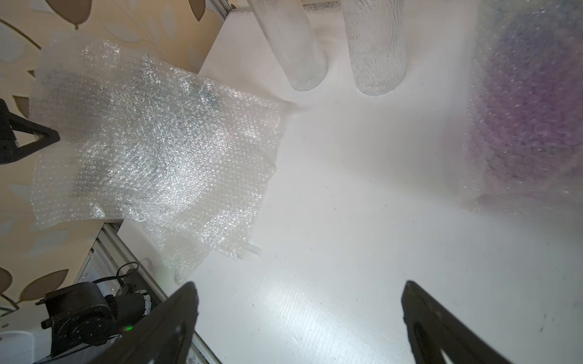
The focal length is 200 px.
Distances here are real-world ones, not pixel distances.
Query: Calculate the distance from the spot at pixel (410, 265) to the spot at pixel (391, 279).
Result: roughly 3.0 centimetres
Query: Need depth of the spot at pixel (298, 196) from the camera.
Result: roughly 35.5 centimetres
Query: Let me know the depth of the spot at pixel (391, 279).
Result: roughly 26.7 centimetres
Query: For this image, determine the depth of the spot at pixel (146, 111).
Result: roughly 35.1 centimetres
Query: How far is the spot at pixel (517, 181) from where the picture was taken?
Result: roughly 18.1 centimetres
